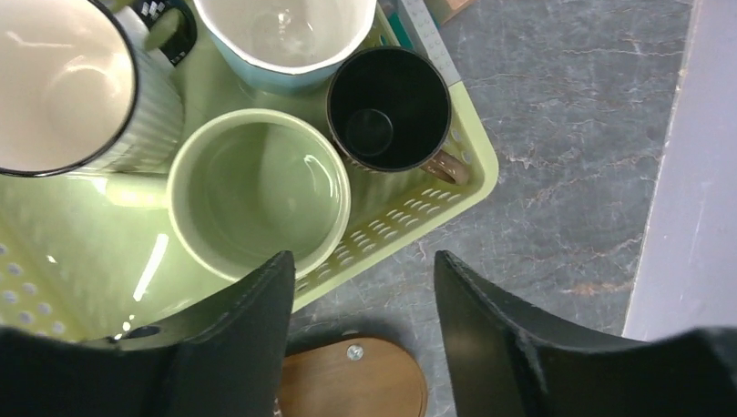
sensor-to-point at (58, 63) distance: 7.2 in
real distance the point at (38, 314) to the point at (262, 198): 6.0 in
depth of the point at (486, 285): 4.1 in
